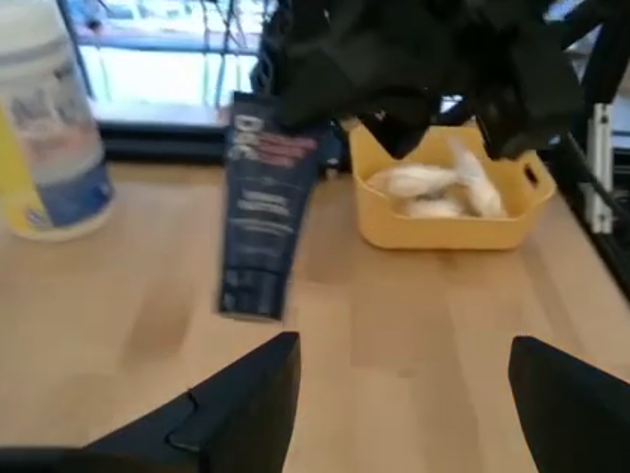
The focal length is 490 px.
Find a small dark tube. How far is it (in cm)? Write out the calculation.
Pixel: (272, 153)
Endpoints: (252, 317), (277, 124)
Span in pixels = √((277 - 252)² + (317 - 124)²) = 195 px
True span ≈ 8.5 cm
Distance from the camera = focal length × true span / span in pixels = 490 × 8.5 / 195 = 21.4 cm
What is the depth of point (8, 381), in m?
0.370
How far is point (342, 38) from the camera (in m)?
0.220
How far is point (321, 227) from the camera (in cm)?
54.2
